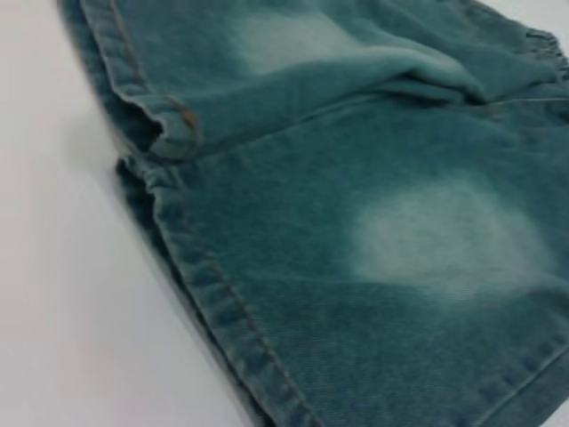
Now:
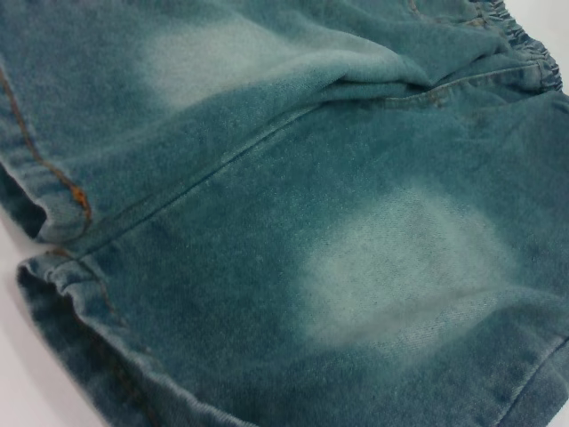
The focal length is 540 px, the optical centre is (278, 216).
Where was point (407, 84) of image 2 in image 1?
[465, 95]
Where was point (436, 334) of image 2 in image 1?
[473, 300]
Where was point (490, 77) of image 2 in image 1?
[542, 103]
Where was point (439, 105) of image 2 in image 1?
[493, 119]
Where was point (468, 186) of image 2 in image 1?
[515, 190]
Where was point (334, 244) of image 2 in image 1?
[386, 209]
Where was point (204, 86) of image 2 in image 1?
[285, 61]
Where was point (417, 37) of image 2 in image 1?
[478, 58]
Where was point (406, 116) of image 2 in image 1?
[462, 120]
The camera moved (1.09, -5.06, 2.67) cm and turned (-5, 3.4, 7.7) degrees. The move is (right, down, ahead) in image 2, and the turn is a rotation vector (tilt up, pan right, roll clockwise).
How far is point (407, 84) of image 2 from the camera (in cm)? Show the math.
Same point in image 1: (465, 95)
Lens distortion: small
Corrected for the turn = (465, 95) rotated by (5, -3.4, -7.7) degrees = (413, 25)
Shift in y = 25 − 84 = -59 px
Pixels from centre = 25 − 216 = -191 px
Depth = (focal length × move down − pixels from centre × move ahead) ÷ shift = (540 × (-5.06) − (-191) × 2.67) ÷ (-59) = (-2732.4 − (-509.97)) ÷ (-59) = -2222.43 ÷ (-59) = 37.7 cm
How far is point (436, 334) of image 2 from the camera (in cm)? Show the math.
Same point in image 1: (473, 300)
Lens distortion: small
Corrected for the turn = (473, 300) rotated by (5, -3.4, -7.7) degrees = (442, 227)
Shift in y = 227 − 334 = -107 px
Pixels from centre = 227 − 216 = 11 px
Depth = (focal length × move down − pixels from centre × move ahead) ÷ shift = (540 × (-5.06) − 11 × 2.67) ÷ (-107) = (-2732.4 − 29.37) ÷ (-107) = -2761.77 ÷ (-107) = 25.8 cm
